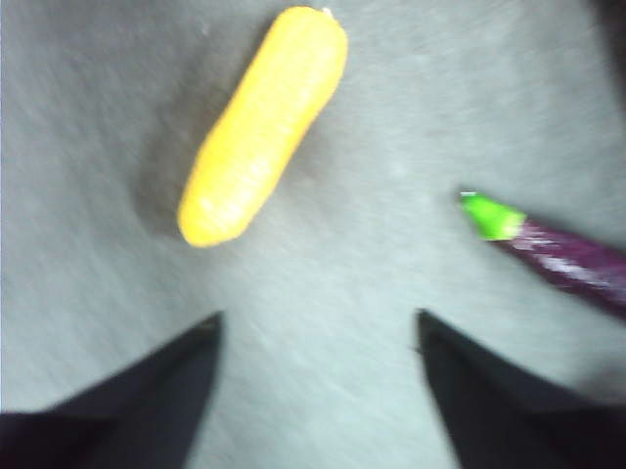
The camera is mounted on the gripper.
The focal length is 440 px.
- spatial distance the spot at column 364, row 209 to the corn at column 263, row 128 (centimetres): 8.0
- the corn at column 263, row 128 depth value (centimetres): 21.3
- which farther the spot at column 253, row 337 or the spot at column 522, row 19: spot at column 522, row 19
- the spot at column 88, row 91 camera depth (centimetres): 23.3
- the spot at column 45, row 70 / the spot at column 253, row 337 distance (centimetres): 17.6
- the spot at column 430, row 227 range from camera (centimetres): 26.7
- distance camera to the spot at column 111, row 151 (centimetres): 23.4
